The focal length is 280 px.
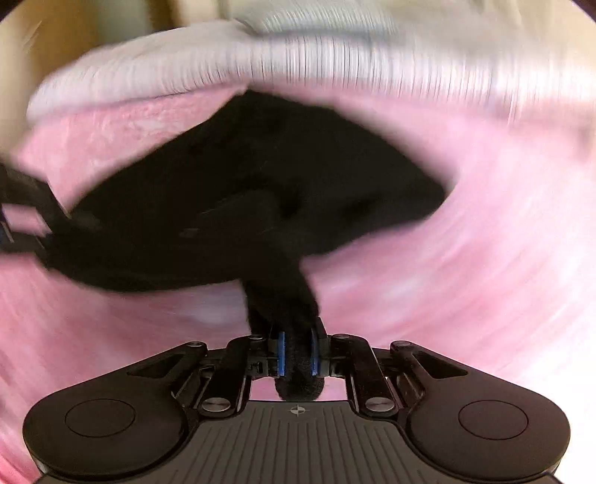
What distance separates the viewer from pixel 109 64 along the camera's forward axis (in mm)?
545

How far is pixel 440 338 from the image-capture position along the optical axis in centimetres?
24.5

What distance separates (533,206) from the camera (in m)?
0.386

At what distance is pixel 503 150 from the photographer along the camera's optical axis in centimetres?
47.7

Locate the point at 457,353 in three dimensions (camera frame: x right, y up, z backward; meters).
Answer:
(0.167, -0.100, -0.242)

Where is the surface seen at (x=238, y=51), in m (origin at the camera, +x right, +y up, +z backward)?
(-0.143, 0.497, -0.521)

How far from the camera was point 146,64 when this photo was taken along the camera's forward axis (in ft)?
1.769

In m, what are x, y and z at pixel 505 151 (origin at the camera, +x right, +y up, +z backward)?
(0.482, 0.247, -0.476)

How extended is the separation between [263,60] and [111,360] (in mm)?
658

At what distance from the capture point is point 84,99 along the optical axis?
1.969 feet

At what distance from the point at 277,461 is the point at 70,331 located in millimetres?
340

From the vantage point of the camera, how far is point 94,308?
0.830 feet

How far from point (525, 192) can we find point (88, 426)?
2.119ft

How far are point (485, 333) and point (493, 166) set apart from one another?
37.6cm

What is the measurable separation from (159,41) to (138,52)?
0.118 metres

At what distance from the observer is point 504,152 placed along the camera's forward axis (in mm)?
474

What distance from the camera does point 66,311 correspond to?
0.843ft
